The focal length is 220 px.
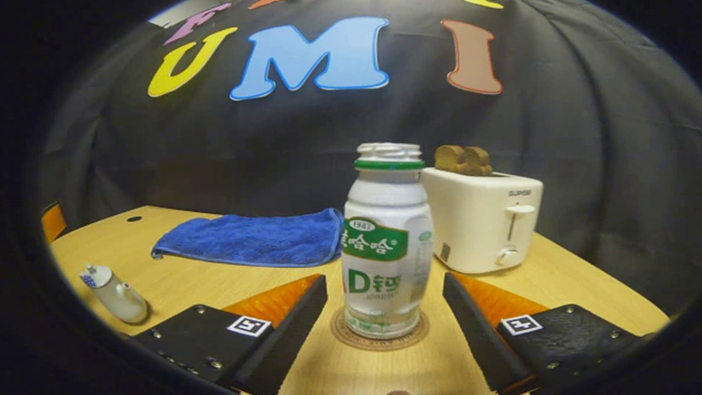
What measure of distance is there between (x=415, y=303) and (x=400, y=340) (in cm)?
5.1

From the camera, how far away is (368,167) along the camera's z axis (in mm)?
124

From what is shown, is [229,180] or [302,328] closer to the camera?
[302,328]

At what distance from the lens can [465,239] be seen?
0.783 ft

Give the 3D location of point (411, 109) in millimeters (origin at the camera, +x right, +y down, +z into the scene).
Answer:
(112, -194, 383)

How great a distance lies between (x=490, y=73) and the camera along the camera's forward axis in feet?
1.075

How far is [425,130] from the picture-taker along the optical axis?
1.289ft

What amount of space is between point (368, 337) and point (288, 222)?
0.927ft

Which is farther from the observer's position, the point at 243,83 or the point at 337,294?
the point at 243,83

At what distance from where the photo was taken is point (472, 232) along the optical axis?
230mm

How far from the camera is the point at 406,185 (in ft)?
0.403

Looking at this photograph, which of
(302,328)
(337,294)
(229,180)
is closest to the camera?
(302,328)

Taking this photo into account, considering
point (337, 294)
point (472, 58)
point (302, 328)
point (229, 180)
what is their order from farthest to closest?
point (229, 180) > point (472, 58) > point (337, 294) > point (302, 328)

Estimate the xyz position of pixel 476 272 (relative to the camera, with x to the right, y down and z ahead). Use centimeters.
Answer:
(16.1, 11.0, 23.5)

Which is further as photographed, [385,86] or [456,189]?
[385,86]

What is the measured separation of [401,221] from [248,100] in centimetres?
46.2

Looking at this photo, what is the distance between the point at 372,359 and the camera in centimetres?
12.7

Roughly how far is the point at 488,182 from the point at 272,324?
0.244m

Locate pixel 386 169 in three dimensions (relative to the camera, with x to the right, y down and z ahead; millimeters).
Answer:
(19, -18, 120)

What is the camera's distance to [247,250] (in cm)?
28.7

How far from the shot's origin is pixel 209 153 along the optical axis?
1.474ft

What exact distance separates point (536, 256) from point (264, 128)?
59.3cm

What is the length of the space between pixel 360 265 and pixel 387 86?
38.5cm
